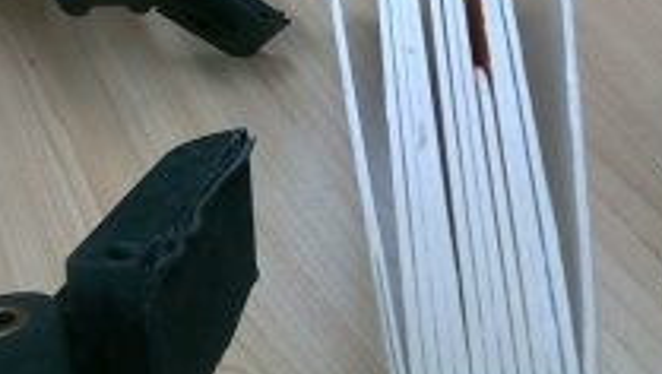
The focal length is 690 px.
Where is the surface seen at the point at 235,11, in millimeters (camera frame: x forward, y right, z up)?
(228, -31, 58)

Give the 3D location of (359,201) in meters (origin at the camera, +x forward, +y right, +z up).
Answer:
(0.216, 0.010, -0.004)

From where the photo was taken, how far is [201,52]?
0.26m

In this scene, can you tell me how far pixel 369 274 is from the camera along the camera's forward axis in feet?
0.66

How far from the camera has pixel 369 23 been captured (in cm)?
25.7

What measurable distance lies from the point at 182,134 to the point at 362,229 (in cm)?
7.3

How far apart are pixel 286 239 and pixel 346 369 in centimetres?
4.4

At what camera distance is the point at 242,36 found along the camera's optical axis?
0.23 m

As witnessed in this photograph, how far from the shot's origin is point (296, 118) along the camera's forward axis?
237 mm

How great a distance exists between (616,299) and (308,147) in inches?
4.18

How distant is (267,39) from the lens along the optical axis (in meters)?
0.24

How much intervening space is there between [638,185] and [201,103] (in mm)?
149

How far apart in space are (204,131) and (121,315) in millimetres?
174

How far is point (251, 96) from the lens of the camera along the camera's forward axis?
0.24m

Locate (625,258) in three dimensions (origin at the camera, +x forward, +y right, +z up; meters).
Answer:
(0.193, 0.086, -0.021)

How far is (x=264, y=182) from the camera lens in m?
0.22

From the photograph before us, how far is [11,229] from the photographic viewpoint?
22.6 centimetres

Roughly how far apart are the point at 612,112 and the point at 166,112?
153mm
